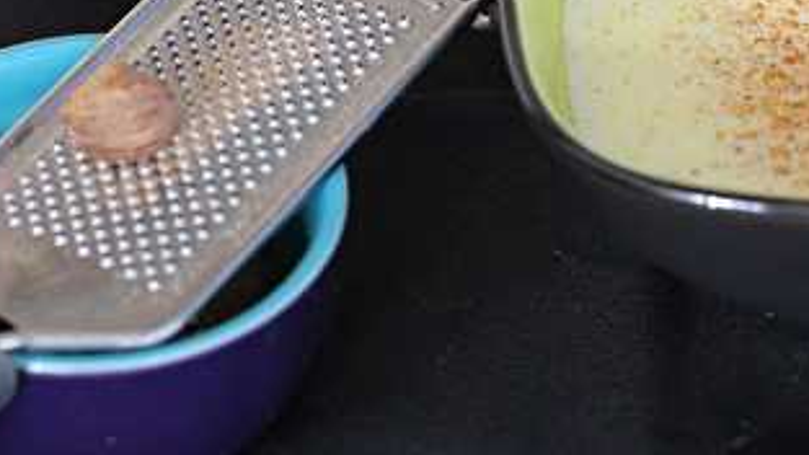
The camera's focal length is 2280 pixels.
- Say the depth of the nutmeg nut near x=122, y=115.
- around 17.3 inches
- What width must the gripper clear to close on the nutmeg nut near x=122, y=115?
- around 0.7 inches
